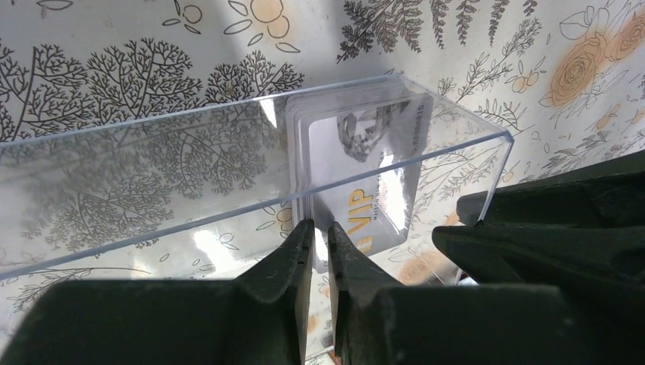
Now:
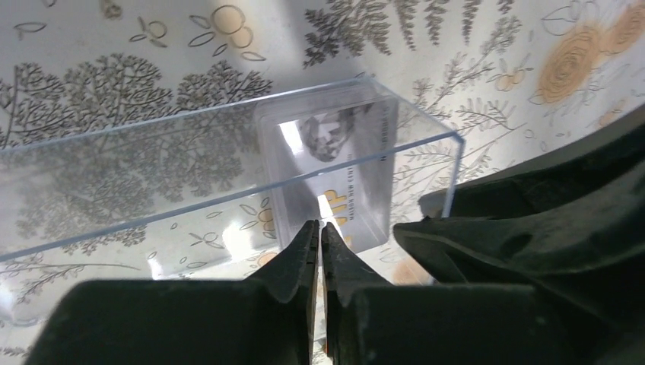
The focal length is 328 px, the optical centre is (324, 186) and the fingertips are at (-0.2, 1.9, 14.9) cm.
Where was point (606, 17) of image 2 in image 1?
[614, 23]
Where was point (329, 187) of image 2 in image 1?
[358, 186]
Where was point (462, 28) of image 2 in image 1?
[489, 28]
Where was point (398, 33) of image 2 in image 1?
[430, 31]
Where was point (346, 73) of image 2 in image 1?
[376, 69]
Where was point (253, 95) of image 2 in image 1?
[284, 89]
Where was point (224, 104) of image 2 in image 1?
[253, 97]
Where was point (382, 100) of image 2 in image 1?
[418, 98]
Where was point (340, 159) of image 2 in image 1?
[372, 158]
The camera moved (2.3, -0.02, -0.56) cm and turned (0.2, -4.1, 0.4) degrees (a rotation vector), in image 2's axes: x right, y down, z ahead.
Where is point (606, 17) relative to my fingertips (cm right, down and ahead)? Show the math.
Match in image 1: (614, 23)
Lens distortion: small
Without the rotation = (614, 23) rotated by (-0.2, 4.1, -0.4) degrees = (657, 11)
Shift in x = 657 - 606 = 51 px
Pixels from centre = 657 - 324 = 333 px
Depth = (focal length * move right - pixels from centre * move ahead) / shift = (328 * 2.3 - 333 * (-0.56)) / 51 = (754.4 - (-186.48)) / 51 = 940.88 / 51 = 18.4 cm
Right of the camera: about 16.0 cm
Down from the camera: about -9.6 cm
From the fingertips = (right, down, depth) - fingertips = (16.0, -9.6, 18.4) - (-0.2, 1.9, 14.9) = (16.2, -11.5, 3.5) cm
Between the fingers? no
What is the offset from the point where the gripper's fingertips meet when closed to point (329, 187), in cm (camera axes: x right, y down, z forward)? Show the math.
Match in image 1: (358, 186)
Lens distortion: small
Without the rotation = (358, 186) rotated by (-0.2, 4.1, -0.4) degrees = (382, 187)
Shift in x = 382 - 329 = 53 px
Pixels from centre = 382 - 324 = 58 px
Depth = (focal length * move right - pixels from centre * move ahead) / shift = (328 * 2.3 - 58 * (-0.56)) / 53 = (754.4 - (-32.48)) / 53 = 786.88 / 53 = 14.8 cm
Right of the camera = (x - centre x) * depth / focal length = (329 - 324) * 14.8 / 328 = 0.2 cm
Down from the camera = (y - centre y) * depth / focal length = (187 - 186) * 14.8 / 328 = 0.0 cm
From the fingertips = (right, down, depth) - fingertips = (0.2, 0.0, 14.8) - (-0.2, 1.9, 14.9) = (0.4, -1.9, -0.1) cm
Between the fingers? maybe
